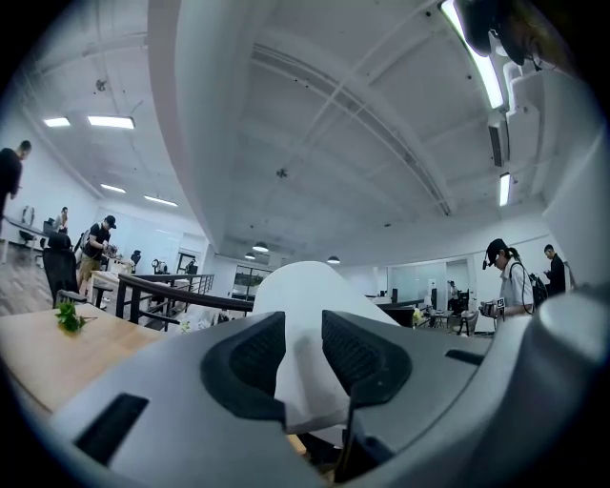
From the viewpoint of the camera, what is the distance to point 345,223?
5133mm

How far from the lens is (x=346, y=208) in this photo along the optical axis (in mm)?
4300

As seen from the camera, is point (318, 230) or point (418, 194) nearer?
point (418, 194)

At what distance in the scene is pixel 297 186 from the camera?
11.863ft

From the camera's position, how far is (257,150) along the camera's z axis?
262.5cm

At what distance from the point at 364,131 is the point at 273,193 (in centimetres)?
277.7

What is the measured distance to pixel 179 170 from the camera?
126.6 centimetres

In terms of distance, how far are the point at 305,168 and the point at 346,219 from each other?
8.257 feet

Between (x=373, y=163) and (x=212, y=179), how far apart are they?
3190mm

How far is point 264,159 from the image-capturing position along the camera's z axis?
2860 millimetres

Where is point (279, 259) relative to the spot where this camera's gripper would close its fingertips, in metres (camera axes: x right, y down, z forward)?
(-1.187, 0.785, 6.872)

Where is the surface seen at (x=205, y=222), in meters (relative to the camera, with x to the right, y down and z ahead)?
(-2.153, -0.441, 2.799)

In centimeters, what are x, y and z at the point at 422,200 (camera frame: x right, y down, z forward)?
(342.9, -121.5, 340.1)

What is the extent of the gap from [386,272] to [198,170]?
7526mm

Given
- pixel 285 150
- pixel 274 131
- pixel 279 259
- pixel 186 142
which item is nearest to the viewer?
pixel 186 142

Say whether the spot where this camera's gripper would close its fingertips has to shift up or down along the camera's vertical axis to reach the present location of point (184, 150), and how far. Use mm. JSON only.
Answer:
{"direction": "up", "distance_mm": 952}

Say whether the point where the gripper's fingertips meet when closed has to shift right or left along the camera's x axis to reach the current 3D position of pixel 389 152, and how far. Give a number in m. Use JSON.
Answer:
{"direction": "right", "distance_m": 1.665}

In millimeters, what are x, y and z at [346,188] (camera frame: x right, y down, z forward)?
(1100, -1408, 3521)

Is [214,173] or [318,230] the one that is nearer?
[214,173]

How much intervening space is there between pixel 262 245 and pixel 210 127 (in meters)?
3.811

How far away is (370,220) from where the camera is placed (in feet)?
15.700

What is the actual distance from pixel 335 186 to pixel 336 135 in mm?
1377

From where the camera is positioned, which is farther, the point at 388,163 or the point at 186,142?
the point at 388,163

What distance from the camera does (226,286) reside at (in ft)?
20.395

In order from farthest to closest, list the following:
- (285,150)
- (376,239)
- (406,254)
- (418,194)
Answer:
(376,239) → (406,254) → (418,194) → (285,150)

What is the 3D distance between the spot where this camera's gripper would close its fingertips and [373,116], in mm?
2535

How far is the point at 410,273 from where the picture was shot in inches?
210.36
